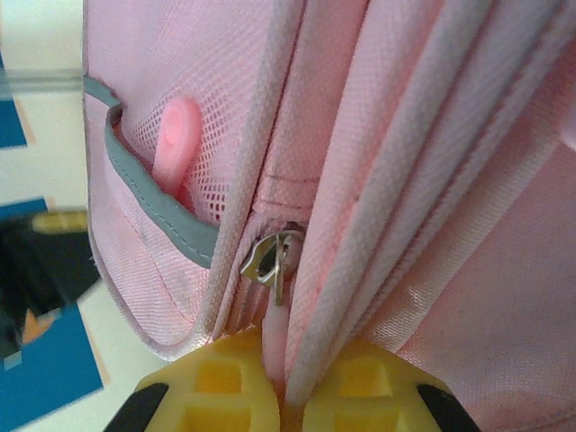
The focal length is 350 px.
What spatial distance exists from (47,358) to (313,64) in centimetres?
84.3

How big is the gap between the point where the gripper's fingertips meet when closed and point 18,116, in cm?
85.7

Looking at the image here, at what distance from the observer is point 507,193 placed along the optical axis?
0.068m

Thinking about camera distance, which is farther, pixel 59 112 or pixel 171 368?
pixel 59 112

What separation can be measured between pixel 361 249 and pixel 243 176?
0.088 feet

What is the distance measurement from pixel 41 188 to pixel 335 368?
32.66 inches

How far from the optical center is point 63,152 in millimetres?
746

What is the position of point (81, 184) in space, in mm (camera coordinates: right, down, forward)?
(-442, -67, 758)

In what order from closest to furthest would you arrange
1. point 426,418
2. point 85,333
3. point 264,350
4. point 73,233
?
point 426,418 → point 264,350 → point 73,233 → point 85,333

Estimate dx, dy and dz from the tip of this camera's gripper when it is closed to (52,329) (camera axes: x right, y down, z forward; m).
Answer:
(-0.467, 0.193, 0.604)

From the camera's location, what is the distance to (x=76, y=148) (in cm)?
76.0

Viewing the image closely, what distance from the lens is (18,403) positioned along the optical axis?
0.657 m

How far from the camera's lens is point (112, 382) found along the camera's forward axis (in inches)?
29.31

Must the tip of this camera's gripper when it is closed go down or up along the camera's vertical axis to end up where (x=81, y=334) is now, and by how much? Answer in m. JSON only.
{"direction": "down", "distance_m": 0.211}

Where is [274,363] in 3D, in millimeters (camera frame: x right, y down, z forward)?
(-2, 29, 69)

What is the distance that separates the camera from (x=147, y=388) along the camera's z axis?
0.201 ft

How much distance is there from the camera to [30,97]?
0.726 m

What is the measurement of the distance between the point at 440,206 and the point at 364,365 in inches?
1.38

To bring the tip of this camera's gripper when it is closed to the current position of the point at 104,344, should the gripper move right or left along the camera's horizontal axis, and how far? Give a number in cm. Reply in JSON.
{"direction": "left", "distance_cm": 38.7}

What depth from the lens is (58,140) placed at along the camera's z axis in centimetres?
74.4

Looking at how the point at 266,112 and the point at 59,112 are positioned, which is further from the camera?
the point at 59,112

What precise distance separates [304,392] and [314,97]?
2.06 inches

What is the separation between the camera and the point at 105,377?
739 mm

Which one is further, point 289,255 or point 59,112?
point 59,112

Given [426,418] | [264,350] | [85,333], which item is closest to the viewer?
[426,418]

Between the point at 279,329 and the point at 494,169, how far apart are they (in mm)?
52

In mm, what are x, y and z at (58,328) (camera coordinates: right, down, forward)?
(-458, 227, 705)
